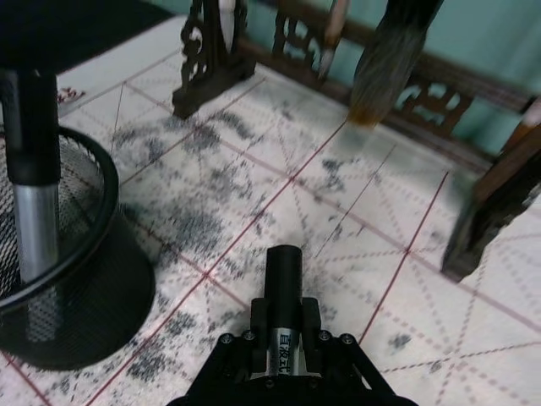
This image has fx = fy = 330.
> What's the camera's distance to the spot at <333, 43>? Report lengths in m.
The depth is 0.210 m.
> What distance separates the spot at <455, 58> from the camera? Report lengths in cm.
Roughly 28.2 cm from the viewpoint.
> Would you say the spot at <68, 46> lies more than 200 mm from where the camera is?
yes
